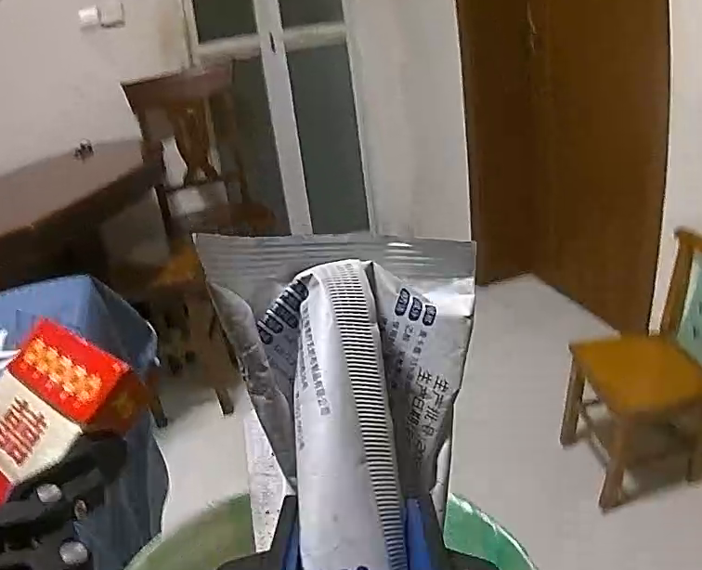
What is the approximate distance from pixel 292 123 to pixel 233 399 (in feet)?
3.92

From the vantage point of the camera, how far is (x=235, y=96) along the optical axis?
2129mm

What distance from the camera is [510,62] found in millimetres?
1703

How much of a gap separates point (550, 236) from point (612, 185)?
39.9cm

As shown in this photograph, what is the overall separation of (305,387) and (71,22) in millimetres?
2158

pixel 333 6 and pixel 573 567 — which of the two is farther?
pixel 333 6

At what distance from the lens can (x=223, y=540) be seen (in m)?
0.29

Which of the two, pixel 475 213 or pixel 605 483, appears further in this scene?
pixel 475 213

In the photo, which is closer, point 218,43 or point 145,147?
point 145,147

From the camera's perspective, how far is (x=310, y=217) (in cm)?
240.5

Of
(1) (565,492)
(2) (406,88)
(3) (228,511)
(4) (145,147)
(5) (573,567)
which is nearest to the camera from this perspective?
(3) (228,511)

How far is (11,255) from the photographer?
0.95 metres

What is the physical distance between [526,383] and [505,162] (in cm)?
77.6

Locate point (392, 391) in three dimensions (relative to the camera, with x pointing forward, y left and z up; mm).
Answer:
(122, -9, -23)

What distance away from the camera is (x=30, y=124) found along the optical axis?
5.973ft

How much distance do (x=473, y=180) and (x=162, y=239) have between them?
1.06 meters

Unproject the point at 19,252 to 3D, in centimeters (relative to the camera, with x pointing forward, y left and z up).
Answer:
(95.3, 62.6, 8.5)

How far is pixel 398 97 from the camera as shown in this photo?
7.338 feet

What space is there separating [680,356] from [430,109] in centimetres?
131.7

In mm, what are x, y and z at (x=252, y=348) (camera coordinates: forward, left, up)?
(124, 22, -14)

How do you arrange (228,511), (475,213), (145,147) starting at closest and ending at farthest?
(228,511), (145,147), (475,213)

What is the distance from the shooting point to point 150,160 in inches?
51.11

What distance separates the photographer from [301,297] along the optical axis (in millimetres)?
123
